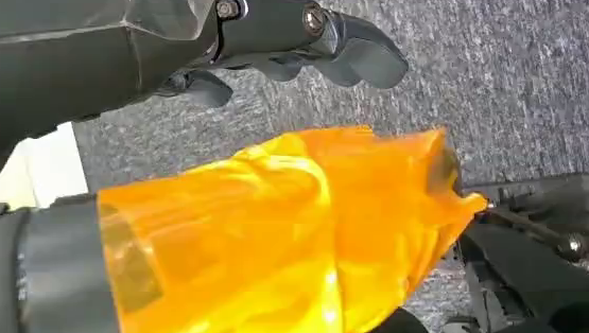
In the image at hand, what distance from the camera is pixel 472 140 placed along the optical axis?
61.2cm

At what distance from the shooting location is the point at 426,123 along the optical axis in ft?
2.104

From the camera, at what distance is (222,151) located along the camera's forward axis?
2.726 feet

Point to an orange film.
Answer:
(274, 265)

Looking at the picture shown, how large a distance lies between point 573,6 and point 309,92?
360 millimetres

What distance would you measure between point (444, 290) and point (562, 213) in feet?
0.642

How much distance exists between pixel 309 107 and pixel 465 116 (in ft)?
0.773

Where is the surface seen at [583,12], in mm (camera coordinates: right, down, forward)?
(330, -176, 534)

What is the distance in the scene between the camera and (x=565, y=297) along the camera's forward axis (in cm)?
27.1

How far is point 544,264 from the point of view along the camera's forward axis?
0.334 meters

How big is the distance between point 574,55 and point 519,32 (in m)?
0.068

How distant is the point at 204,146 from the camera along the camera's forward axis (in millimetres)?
849

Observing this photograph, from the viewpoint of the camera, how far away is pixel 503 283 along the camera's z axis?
333 millimetres

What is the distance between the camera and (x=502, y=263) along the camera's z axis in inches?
13.96

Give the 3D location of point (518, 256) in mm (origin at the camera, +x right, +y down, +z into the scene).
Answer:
(180, 72, 364)
